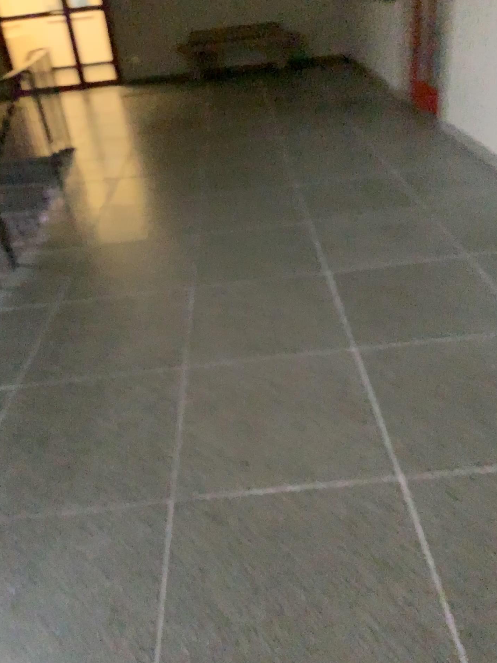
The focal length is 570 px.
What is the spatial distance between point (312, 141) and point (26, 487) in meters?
3.89

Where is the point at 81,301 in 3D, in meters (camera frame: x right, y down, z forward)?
(-0.84, -0.15, 2.85)

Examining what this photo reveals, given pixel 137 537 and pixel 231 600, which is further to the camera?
pixel 137 537

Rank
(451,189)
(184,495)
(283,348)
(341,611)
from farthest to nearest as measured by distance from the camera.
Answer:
(451,189) > (283,348) > (184,495) > (341,611)

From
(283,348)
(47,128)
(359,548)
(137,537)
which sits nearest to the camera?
(359,548)

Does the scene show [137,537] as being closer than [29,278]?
Yes

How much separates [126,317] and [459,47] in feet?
11.6

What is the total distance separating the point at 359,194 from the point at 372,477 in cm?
242

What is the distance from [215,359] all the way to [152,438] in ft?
1.57

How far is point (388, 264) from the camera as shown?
2.83 m

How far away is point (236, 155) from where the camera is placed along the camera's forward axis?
4.72m

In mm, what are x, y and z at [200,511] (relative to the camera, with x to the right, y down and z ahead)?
(-142, 527, 1665)

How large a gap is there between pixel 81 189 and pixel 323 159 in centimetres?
187

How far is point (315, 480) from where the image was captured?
67.9 inches

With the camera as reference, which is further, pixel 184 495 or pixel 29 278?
pixel 29 278

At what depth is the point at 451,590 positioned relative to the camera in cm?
139

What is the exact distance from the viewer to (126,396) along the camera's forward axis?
217 centimetres

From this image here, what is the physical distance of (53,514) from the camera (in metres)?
1.72

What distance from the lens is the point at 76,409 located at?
6.99 feet

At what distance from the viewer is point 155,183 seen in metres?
4.30

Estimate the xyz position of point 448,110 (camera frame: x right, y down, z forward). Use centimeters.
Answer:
(167, -184, 467)

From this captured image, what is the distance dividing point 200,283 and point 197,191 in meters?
1.42

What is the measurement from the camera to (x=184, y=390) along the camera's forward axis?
84.9 inches
